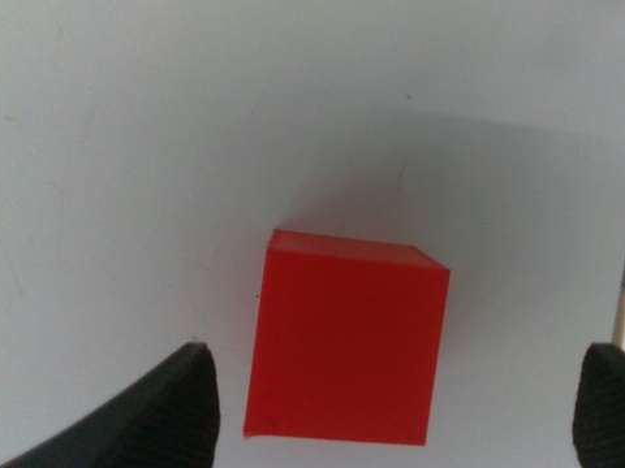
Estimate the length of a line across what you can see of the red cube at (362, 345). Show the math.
True size ≈ 4.7 cm
Endpoints: (255, 332), (437, 355)
Size in the image = sqrt((437 - 255)^2 + (355 - 332)^2) = 183 px
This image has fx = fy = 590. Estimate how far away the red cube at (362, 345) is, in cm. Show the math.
Depth = focal length * true size / size in the image = 590 * 4.7 / 183 = 15.2 cm
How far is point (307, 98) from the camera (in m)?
0.193
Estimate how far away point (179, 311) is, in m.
0.196
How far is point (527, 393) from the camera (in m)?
0.215
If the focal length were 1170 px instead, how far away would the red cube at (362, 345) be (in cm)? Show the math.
Depth = focal length * true size / size in the image = 1170 * 4.7 / 183 = 30.0 cm
